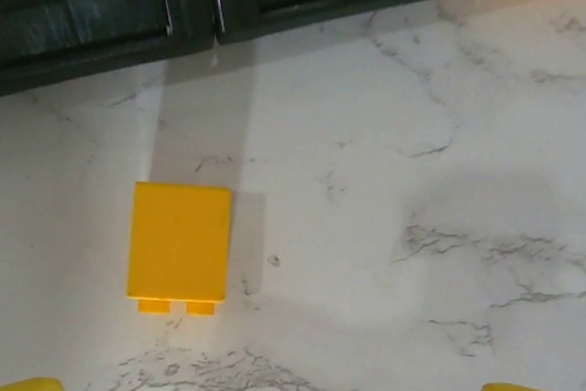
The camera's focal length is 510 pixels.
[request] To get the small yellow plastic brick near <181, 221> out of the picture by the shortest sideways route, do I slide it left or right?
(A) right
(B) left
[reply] (B)
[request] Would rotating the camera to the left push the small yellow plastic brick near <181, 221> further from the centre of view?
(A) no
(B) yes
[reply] (A)
